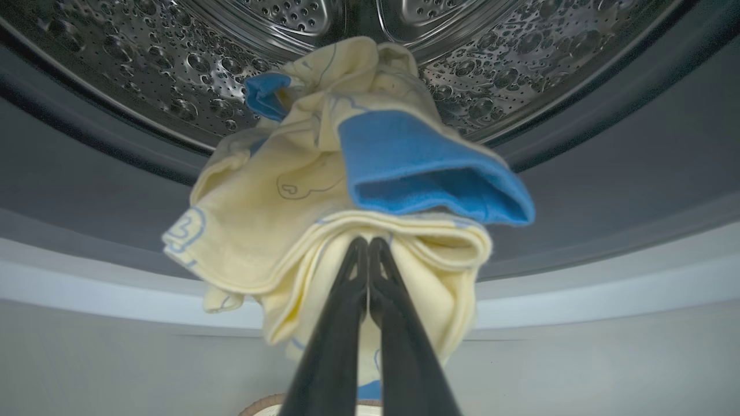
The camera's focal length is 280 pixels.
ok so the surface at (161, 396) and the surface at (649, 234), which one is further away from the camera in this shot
The surface at (161, 396).

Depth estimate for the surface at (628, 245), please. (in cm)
11.6cm.

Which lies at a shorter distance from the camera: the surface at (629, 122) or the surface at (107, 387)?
The surface at (629, 122).

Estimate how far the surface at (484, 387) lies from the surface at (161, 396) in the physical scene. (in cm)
49.5cm.

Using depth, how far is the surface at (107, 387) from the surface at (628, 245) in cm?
65.8cm.

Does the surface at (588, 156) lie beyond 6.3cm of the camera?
Yep.

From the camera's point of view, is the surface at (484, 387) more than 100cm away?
Nope.

